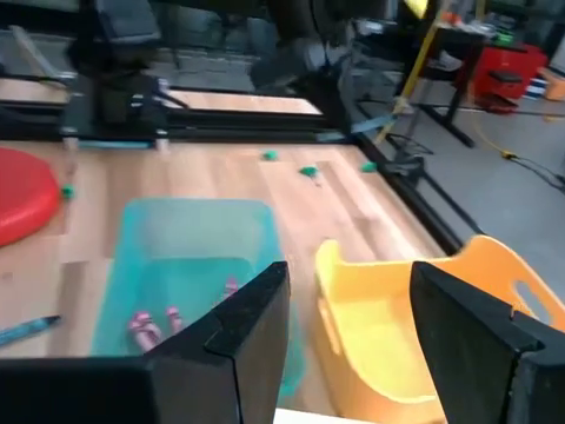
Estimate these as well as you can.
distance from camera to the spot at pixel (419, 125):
3004 millimetres
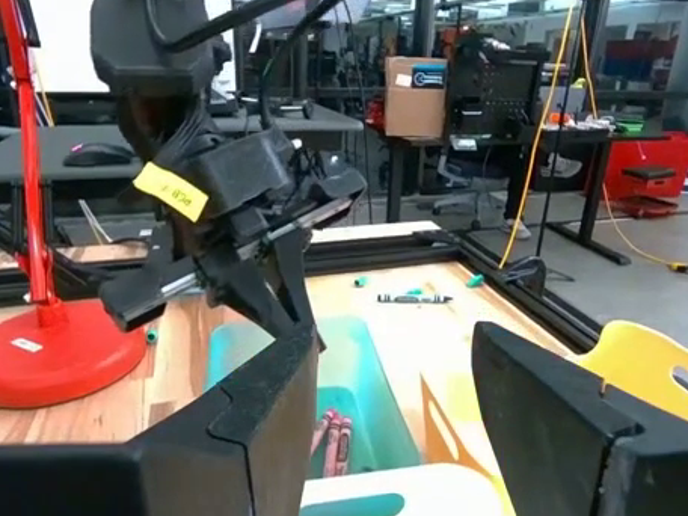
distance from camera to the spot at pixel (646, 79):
4156 millimetres
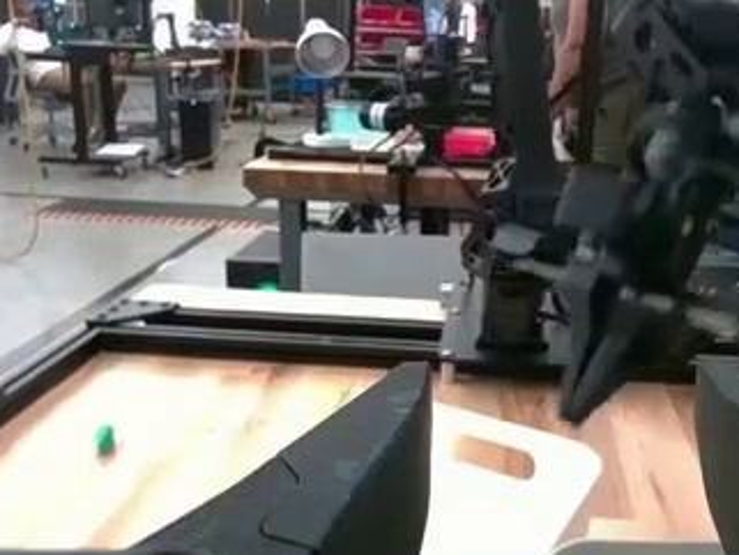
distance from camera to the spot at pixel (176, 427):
580 millimetres
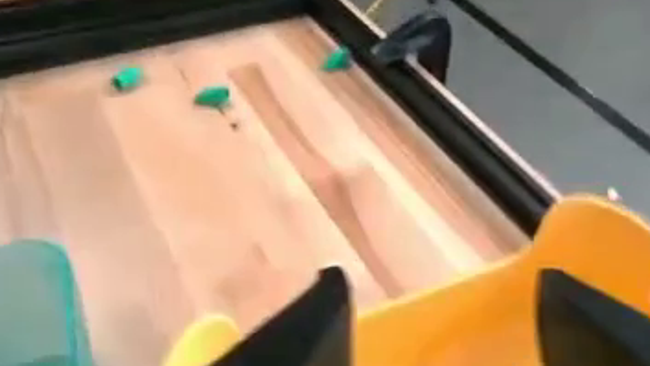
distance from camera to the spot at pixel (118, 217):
347 millimetres
